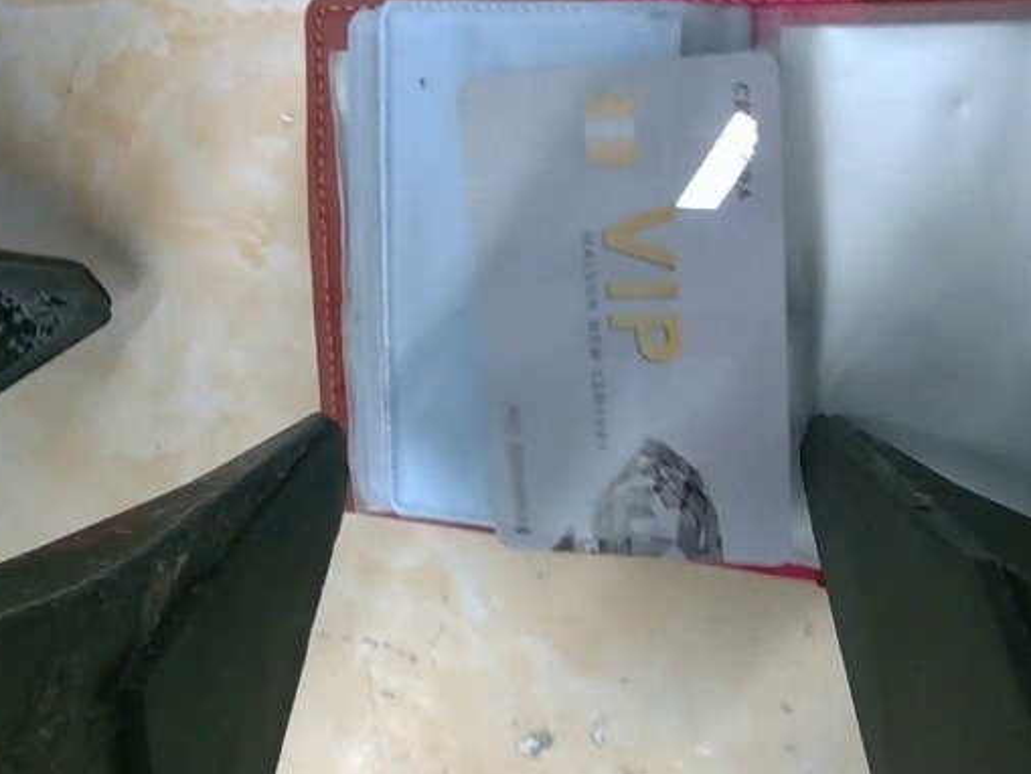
Quick one: is the pale VIP credit card under 2.9 cm wide? Reply YES or NO.
NO
From where this photo was taken, how far away is the pale VIP credit card? Answer in a sentence.
That's 14.5 cm.
Before I go further, how long is the pale VIP credit card? Answer in a sentence.
It measures roughly 8.4 cm.
